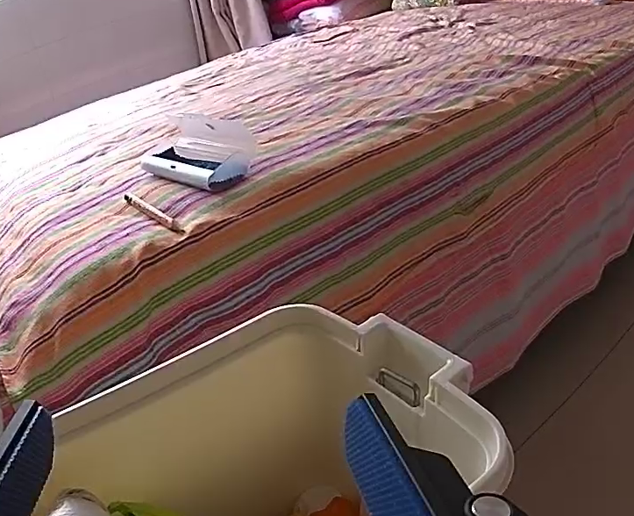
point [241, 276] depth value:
0.47 m
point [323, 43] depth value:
1.59 m
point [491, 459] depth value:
0.20 m
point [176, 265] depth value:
0.44 m
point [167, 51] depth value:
2.83 m
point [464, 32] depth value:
1.29 m
